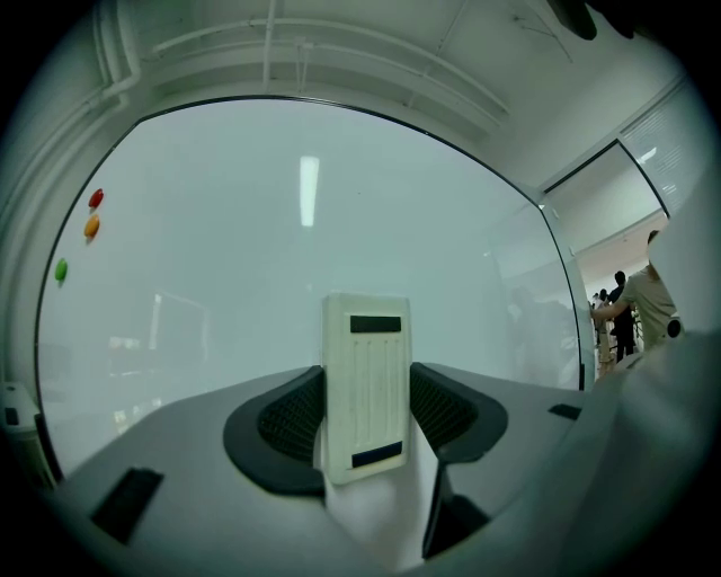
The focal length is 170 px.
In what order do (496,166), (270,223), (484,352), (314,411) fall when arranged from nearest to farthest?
(314,411) → (270,223) → (484,352) → (496,166)

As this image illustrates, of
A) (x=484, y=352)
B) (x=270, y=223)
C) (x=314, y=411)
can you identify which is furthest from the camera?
(x=484, y=352)

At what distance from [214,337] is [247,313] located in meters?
0.031

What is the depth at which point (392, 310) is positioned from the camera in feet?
0.320

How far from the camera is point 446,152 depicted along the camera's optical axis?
27.3cm

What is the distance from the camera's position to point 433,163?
236 millimetres

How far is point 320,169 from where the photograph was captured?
0.162 metres

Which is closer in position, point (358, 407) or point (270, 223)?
point (358, 407)

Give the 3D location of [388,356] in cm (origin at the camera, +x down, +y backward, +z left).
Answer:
(4.0, -9.1, -1.4)

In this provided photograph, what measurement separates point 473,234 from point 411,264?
0.129 meters

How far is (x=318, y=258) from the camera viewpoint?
13.5 centimetres

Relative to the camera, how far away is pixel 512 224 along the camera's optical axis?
0.892ft

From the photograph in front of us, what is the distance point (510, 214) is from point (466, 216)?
7.64 inches

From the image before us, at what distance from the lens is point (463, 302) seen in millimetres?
168

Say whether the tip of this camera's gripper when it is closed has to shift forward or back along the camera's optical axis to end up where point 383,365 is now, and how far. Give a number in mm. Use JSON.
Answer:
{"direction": "back", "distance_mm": 21}

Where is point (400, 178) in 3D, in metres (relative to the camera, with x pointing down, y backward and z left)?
(-0.139, -0.195, -0.049)

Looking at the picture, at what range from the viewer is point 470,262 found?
0.189 metres

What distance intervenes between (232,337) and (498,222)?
1.314ft

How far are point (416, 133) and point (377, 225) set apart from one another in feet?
0.923

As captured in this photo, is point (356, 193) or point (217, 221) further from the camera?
point (356, 193)

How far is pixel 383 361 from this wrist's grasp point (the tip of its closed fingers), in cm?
2.3

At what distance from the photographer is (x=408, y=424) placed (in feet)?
0.279

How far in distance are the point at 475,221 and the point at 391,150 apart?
16.7cm

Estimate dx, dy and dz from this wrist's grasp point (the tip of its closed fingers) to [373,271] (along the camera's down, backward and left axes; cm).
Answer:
(-6.6, -3.6, -0.1)

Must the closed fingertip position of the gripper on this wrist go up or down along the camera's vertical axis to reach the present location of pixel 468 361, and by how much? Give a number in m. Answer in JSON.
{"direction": "down", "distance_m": 0.024}

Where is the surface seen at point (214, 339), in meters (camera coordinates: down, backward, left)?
(0.039, -0.095, 0.106)

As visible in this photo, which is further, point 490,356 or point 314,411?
point 490,356
